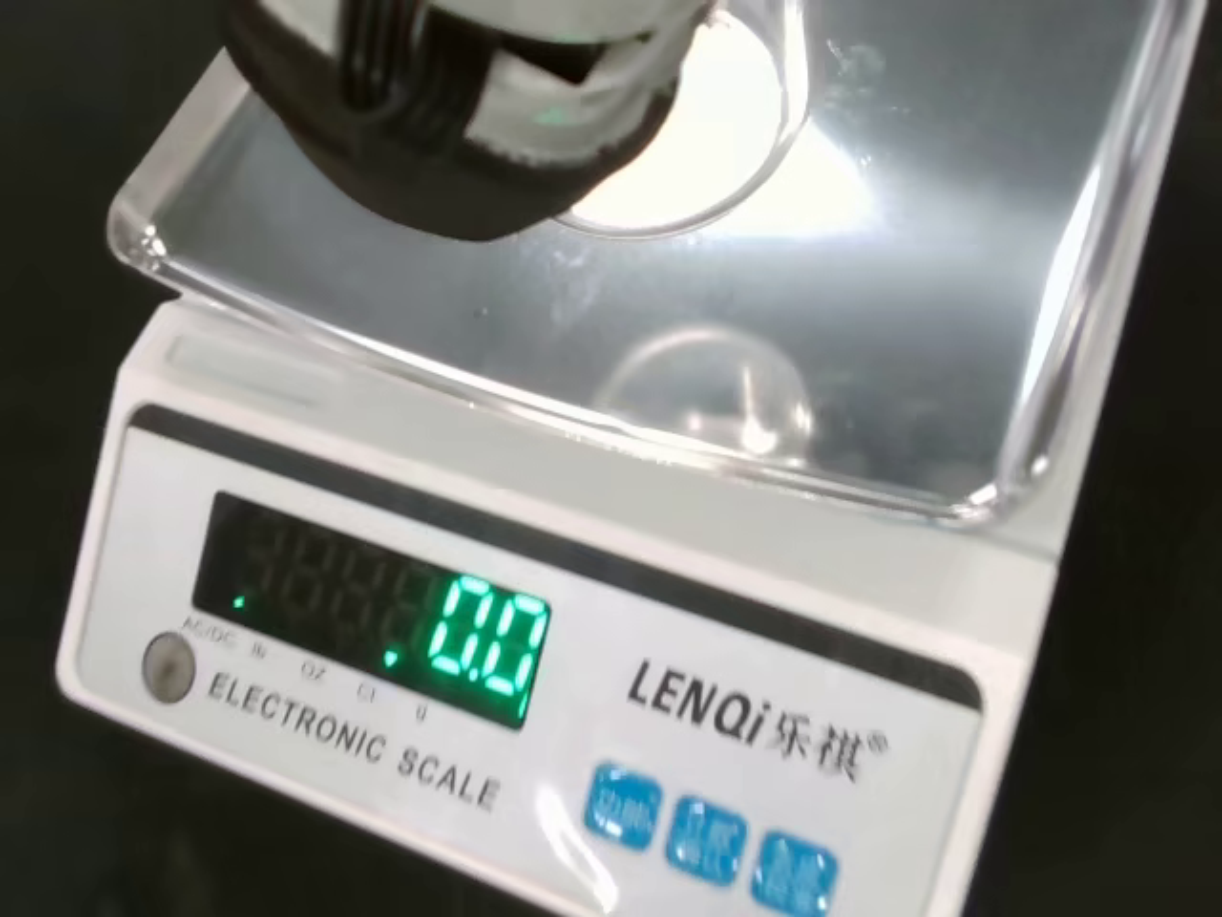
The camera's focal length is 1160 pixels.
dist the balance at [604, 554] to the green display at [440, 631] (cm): 3.7
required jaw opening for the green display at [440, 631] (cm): 2.4
